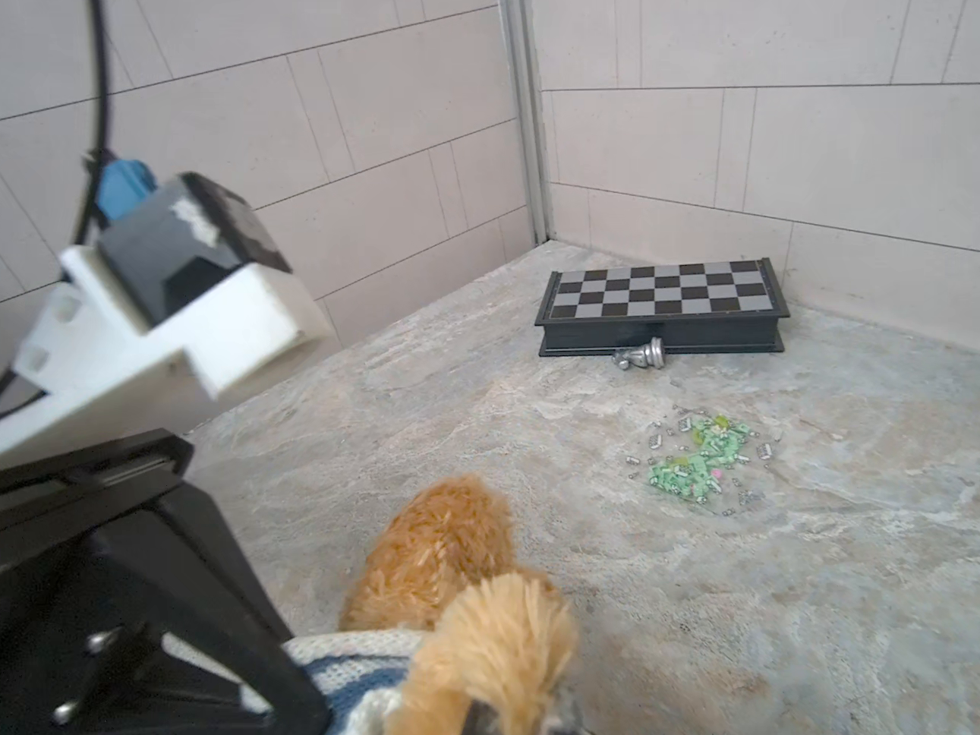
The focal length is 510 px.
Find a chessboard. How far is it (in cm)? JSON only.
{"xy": [714, 307], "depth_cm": 51.8}
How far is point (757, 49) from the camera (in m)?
0.516
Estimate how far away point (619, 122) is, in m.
0.675
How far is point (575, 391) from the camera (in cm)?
51.6
